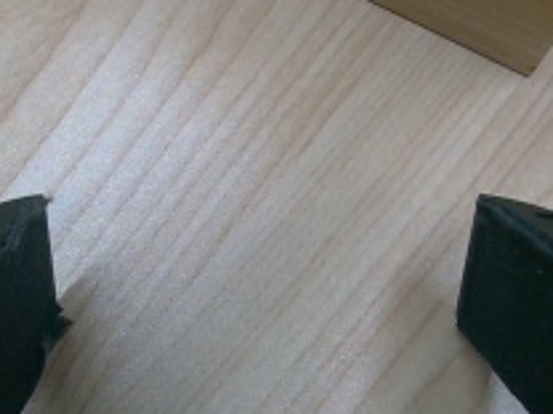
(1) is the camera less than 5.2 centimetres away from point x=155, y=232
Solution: No.
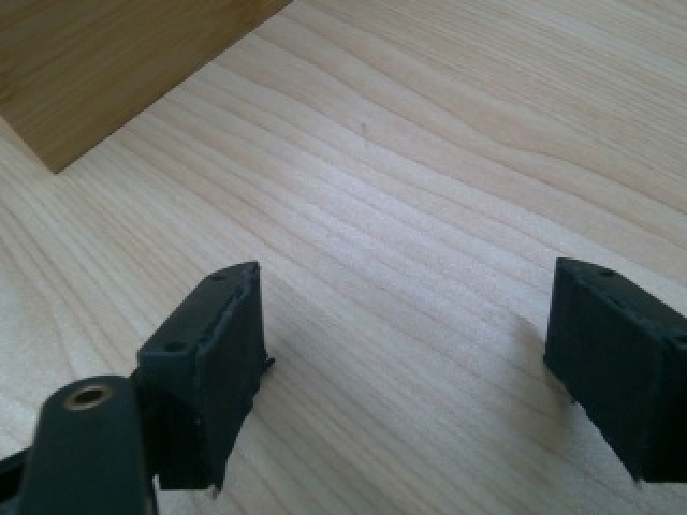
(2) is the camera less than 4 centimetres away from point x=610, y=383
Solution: No.
